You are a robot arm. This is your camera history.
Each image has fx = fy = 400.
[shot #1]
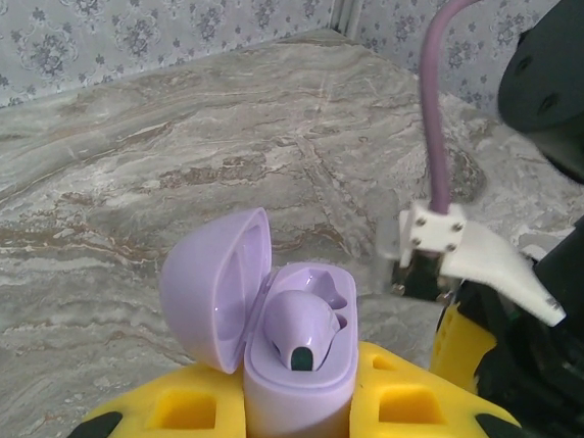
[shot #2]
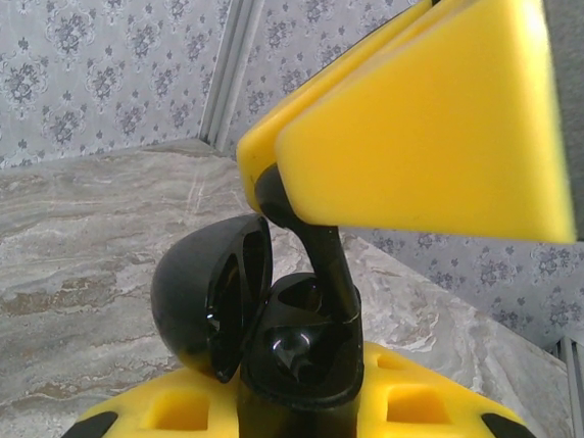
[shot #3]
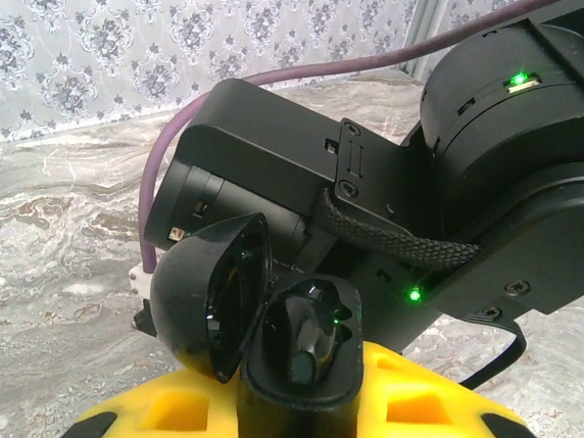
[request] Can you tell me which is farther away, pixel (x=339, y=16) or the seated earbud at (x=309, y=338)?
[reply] Pixel (x=339, y=16)
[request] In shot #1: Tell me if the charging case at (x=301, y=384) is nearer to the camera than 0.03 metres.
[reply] No
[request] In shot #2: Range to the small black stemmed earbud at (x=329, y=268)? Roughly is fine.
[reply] 0.07 metres
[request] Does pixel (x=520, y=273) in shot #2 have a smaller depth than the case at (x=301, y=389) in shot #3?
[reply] No
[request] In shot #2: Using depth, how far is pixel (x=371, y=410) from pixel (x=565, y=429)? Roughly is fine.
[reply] 0.53 metres
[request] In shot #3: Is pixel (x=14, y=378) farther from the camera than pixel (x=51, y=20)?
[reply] No
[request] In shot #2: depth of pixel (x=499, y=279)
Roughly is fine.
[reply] 0.65 metres
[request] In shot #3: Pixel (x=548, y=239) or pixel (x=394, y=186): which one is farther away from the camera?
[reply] Pixel (x=394, y=186)
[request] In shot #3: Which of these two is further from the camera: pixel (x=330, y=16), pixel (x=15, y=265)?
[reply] Pixel (x=330, y=16)
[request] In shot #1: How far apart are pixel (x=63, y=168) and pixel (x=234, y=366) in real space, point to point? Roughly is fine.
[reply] 0.40 metres
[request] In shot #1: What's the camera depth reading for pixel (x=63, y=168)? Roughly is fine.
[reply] 0.40 metres
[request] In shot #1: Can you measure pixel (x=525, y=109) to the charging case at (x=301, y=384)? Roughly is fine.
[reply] 0.12 metres
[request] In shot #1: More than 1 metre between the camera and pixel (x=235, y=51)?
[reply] No
